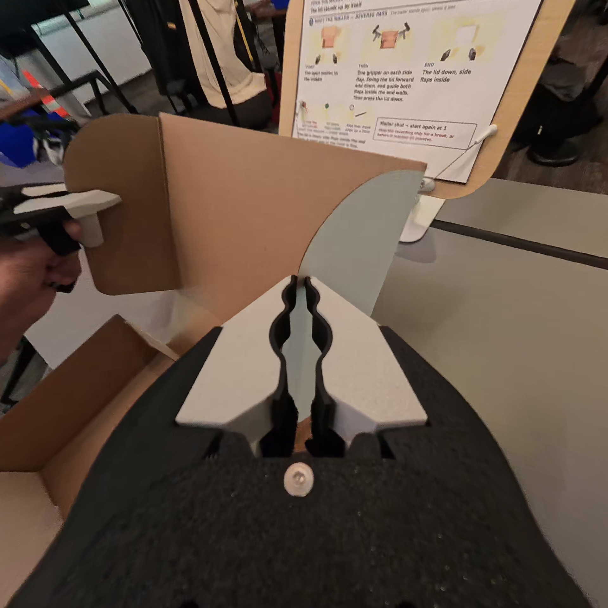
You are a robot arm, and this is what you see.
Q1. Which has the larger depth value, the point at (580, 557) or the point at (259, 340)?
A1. point at (580, 557)

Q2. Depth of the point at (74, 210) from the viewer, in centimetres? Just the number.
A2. 27.1

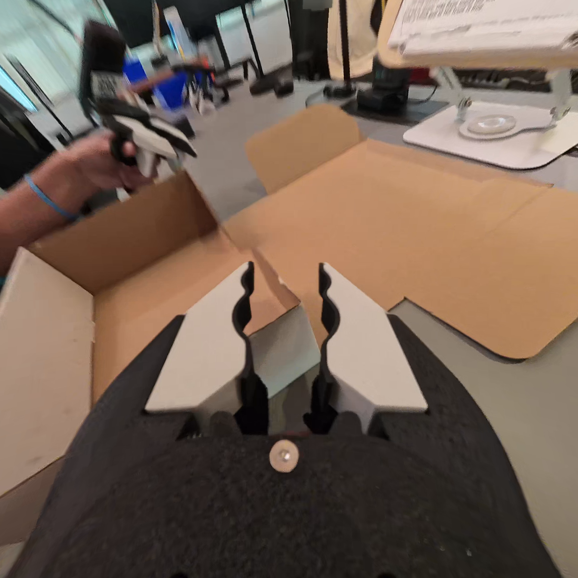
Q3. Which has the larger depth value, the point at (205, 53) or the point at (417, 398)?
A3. point at (205, 53)

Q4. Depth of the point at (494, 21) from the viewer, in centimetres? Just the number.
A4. 26.4

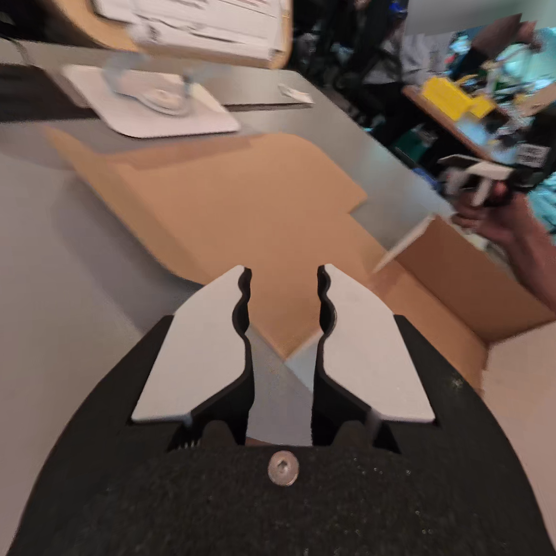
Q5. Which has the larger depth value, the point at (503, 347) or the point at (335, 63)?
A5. point at (335, 63)

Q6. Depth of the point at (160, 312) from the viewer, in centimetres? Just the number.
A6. 26.0

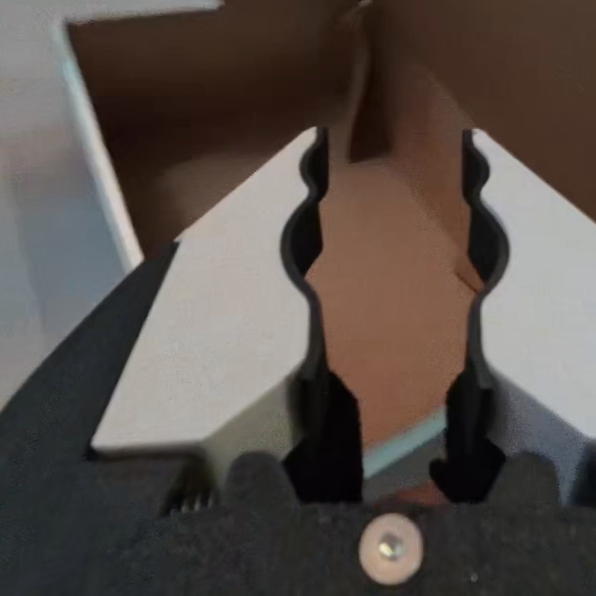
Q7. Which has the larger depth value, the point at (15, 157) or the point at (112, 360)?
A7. point at (15, 157)

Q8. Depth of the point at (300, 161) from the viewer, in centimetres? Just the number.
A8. 11.4

